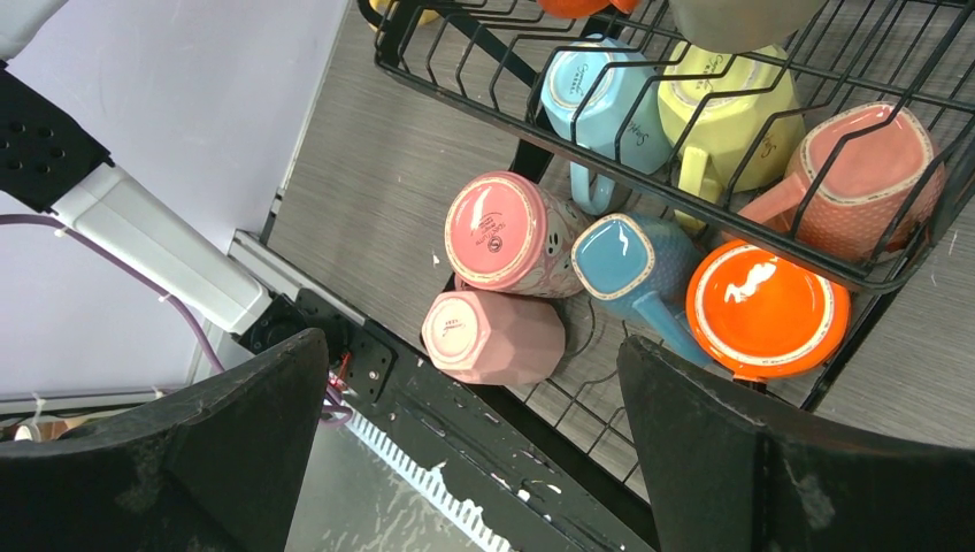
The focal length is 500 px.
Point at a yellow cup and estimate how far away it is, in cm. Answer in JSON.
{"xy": [729, 123], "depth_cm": 28.5}
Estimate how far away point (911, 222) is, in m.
0.254
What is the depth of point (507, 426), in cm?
47.7
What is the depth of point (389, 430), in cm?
56.6
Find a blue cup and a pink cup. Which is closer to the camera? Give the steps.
Blue cup: pixel (638, 258), depth ≈ 30.2 cm
Pink cup: pixel (513, 229), depth ≈ 34.5 cm
Comparison: 30.2 < 34.5
Answer: blue cup
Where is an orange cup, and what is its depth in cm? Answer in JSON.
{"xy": [766, 309], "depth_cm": 27.8}
